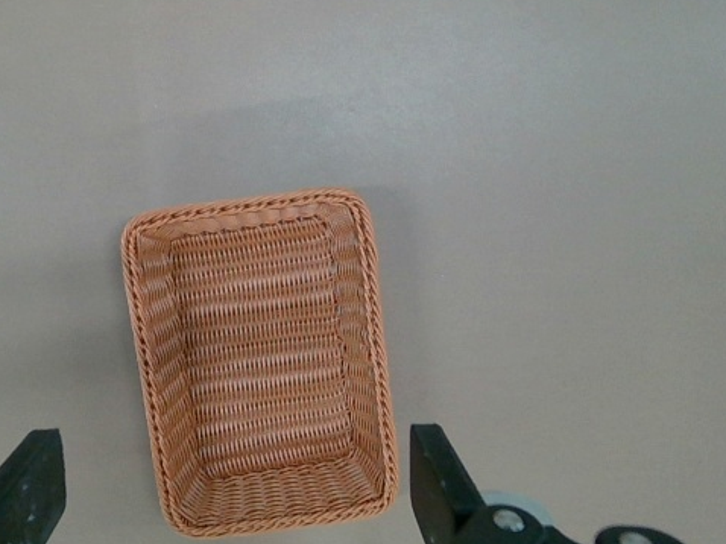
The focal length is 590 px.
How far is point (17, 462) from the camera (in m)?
0.128
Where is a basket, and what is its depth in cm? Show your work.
Pixel: (254, 307)
Opposite edges: (242, 199), (284, 527)
Size in the image = √((284 - 242)² + (527 - 199)²) = 331 px
Actual size ≈ 32.5 cm
Depth = focal length × actual size / size in the image = 590 × 32.5 / 331 = 57.9 cm
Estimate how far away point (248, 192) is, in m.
0.614
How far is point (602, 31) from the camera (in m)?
0.591
